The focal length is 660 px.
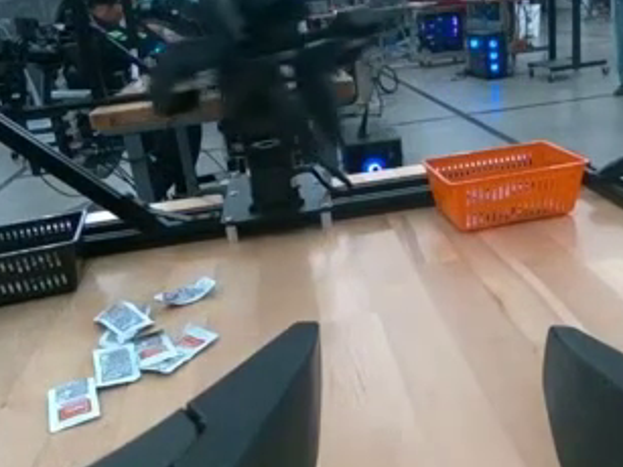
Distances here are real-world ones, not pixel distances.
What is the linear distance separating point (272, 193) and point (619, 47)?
381.5cm

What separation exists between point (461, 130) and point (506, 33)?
1.367 metres

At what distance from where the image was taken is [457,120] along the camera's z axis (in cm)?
348.7

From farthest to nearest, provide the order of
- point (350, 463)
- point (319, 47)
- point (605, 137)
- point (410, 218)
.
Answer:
1. point (605, 137)
2. point (410, 218)
3. point (319, 47)
4. point (350, 463)

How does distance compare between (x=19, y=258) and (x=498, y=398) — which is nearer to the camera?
(x=498, y=398)

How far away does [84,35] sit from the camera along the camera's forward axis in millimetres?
2109

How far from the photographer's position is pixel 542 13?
14.055 feet

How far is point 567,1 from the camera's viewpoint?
4.353 meters

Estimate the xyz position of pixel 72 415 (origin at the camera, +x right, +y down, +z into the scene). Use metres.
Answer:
(-0.158, 0.121, 0.449)

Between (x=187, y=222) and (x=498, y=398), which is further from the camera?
(x=187, y=222)

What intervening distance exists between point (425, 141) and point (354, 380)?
2.817m

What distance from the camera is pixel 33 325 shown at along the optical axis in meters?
0.604

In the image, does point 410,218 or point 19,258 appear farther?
point 410,218

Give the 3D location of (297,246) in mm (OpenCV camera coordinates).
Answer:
(-13, 14, 694)

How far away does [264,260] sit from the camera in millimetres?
669

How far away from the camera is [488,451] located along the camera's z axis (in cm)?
34.8

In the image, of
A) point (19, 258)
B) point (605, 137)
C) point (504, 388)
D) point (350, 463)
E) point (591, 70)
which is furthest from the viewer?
point (591, 70)

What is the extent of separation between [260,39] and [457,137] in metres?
2.805

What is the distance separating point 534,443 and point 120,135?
1.579 metres

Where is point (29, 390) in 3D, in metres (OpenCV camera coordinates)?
(-0.202, 0.114, 0.492)

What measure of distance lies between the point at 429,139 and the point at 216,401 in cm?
319.8

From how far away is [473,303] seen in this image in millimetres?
515

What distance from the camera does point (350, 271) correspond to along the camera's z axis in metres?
0.615
